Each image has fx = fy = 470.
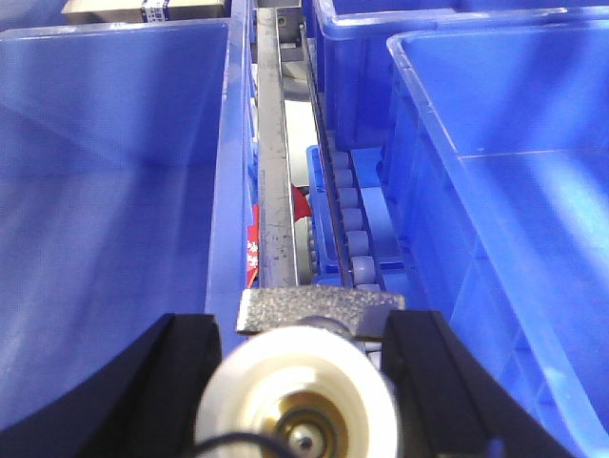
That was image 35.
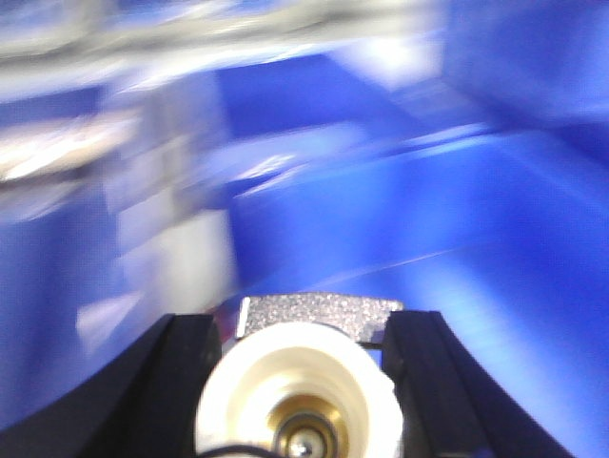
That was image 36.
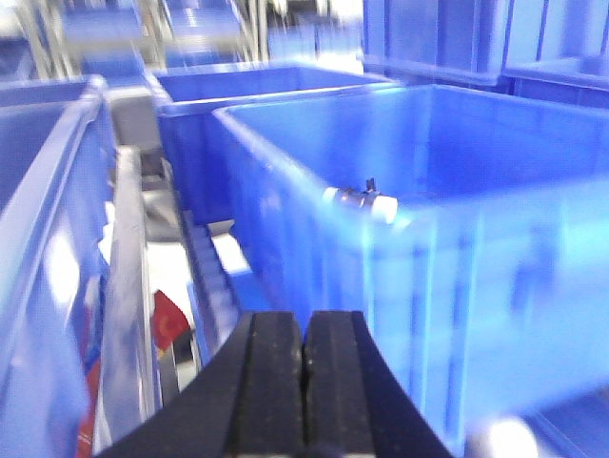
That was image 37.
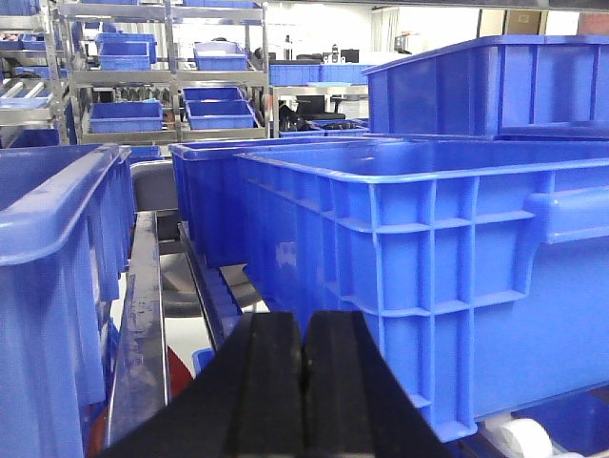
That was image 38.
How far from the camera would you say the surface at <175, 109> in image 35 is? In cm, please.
51.0 cm
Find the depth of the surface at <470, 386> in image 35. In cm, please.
8.2 cm
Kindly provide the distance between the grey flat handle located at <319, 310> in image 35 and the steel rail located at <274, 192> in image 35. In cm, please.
39.1 cm
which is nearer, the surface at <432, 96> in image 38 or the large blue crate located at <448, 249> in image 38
The large blue crate located at <448, 249> in image 38
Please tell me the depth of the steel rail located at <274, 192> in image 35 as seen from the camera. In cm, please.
50.4 cm
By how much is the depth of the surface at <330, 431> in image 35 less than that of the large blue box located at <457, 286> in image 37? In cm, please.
14.9 cm
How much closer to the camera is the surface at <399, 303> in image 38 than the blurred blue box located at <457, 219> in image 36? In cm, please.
33.7 cm
